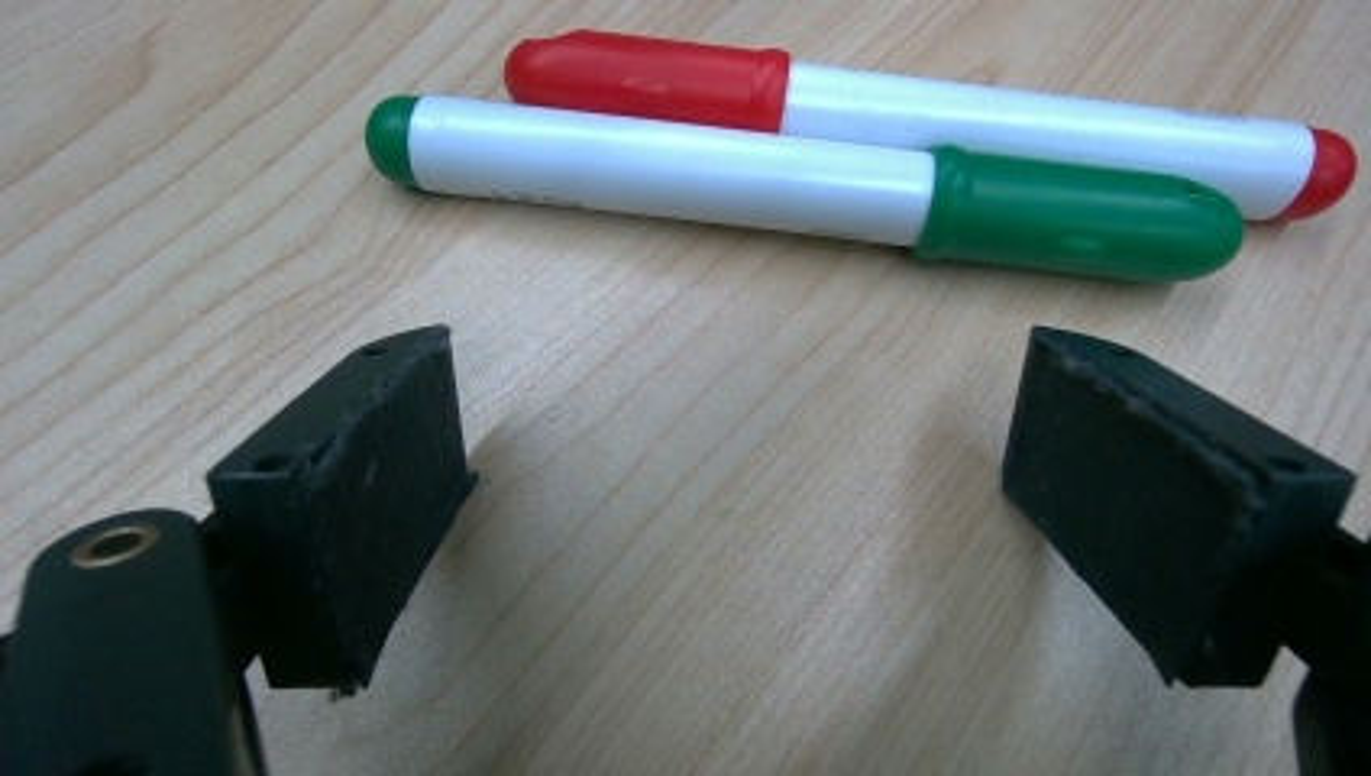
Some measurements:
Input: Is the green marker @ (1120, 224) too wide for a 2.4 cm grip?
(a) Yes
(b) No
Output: b
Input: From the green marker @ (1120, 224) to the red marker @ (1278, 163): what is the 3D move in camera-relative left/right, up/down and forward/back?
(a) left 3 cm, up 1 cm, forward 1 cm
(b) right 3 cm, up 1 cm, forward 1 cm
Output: b
